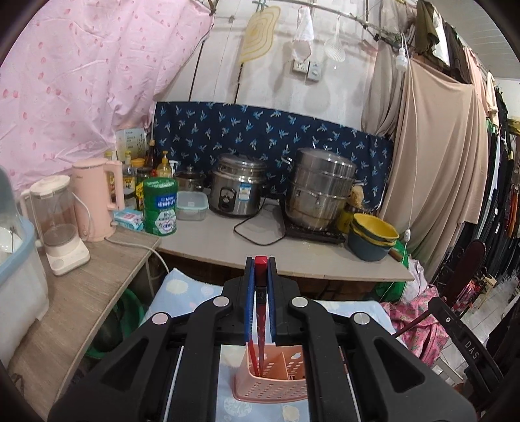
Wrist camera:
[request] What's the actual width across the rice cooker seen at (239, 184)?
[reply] 22.6cm
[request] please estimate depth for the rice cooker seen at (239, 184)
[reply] 83.0cm
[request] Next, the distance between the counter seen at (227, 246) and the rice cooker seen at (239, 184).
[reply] 27.6cm
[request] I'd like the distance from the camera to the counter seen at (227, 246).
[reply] 68.7cm
